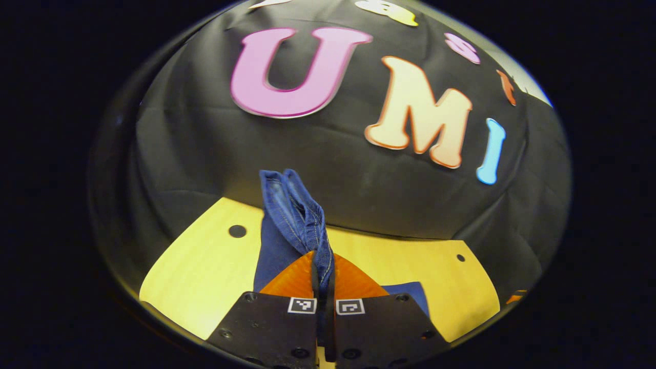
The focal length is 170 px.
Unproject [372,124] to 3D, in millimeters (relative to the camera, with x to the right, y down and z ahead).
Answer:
(95, -150, 316)

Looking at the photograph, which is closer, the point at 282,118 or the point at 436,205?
the point at 282,118

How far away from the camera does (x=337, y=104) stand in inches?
11.62

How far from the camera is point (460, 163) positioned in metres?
0.343

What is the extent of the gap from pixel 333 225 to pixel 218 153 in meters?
0.415

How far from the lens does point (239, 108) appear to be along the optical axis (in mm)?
300

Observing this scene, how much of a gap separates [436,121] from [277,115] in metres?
0.362

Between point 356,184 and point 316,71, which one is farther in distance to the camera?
point 356,184

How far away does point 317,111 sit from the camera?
12.03 inches

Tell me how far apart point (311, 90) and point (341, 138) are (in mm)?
134

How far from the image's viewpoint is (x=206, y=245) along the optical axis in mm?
308

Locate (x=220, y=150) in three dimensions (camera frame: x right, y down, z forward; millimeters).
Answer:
(-289, -110, 361)

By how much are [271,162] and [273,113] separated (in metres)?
0.136

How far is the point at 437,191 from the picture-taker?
0.403 meters

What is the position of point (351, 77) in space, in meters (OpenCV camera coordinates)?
(0.047, -0.249, 0.257)

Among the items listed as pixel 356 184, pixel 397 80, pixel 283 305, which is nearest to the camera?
pixel 283 305

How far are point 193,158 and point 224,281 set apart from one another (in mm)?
398

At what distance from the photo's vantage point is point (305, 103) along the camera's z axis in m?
0.295

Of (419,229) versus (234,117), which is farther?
(419,229)

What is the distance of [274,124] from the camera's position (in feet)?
1.063

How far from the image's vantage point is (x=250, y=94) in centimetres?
28.0

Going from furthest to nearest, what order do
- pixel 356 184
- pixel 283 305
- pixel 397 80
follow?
pixel 356 184
pixel 397 80
pixel 283 305

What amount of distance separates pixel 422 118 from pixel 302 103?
0.862ft
